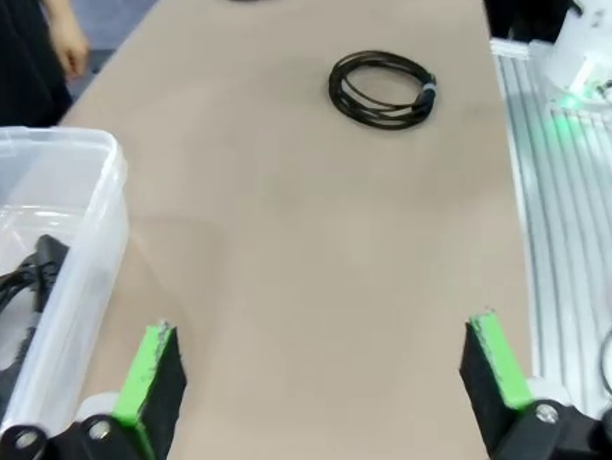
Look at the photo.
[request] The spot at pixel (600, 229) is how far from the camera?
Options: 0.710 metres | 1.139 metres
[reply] 0.710 metres
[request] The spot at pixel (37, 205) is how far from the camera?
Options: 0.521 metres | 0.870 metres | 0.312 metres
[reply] 0.521 metres
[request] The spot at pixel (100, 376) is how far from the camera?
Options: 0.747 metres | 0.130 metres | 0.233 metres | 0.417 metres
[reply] 0.417 metres
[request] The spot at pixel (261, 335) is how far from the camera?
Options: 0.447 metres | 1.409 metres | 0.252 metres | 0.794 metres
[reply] 0.447 metres
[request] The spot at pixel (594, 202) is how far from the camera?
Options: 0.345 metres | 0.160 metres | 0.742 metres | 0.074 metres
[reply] 0.742 metres
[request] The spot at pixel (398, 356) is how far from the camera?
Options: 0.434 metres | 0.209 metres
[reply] 0.434 metres
